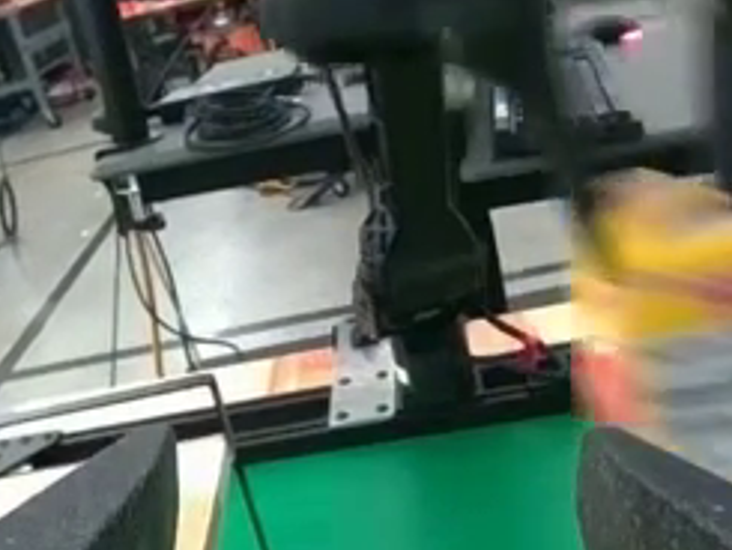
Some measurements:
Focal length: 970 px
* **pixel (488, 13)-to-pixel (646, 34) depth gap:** 1.211 m
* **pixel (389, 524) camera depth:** 0.621 m
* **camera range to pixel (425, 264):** 0.648 m
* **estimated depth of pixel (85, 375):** 2.919 m
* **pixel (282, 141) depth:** 1.088 m
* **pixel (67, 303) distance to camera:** 3.502 m
